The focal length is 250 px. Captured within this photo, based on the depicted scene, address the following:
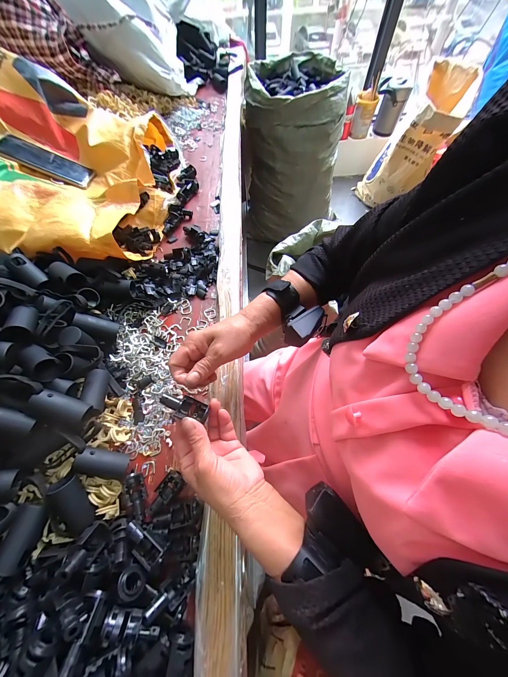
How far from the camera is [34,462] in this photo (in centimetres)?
31.0

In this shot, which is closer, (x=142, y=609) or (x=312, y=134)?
(x=142, y=609)

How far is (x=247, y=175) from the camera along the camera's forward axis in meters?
1.332

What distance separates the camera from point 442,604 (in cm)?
13.6

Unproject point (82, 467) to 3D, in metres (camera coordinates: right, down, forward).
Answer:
(-0.211, 0.159, 0.309)

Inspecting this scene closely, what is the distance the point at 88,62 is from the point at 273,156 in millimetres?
616

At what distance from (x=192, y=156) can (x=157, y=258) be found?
14.74 inches

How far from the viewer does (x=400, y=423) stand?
16.7 centimetres

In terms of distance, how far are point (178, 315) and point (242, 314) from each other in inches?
7.68

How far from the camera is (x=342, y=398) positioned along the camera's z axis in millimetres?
206

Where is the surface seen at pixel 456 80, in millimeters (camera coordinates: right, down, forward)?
(839, -1069, 1040)

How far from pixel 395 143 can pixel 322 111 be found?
0.559 metres

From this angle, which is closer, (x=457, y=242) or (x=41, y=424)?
(x=457, y=242)

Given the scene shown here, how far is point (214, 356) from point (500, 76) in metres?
1.934

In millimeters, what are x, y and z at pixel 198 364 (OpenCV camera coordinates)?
(-62, 29, 283)

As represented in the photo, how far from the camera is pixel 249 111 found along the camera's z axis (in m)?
0.903

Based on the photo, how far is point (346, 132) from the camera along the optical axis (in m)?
1.410

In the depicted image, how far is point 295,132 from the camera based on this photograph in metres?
0.903

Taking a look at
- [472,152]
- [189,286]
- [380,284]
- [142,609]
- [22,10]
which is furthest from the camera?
[22,10]

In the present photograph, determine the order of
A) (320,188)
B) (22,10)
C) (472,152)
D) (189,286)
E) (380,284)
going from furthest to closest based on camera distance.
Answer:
1. (320,188)
2. (22,10)
3. (189,286)
4. (380,284)
5. (472,152)

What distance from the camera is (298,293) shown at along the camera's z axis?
340mm

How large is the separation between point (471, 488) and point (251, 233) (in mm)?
1504
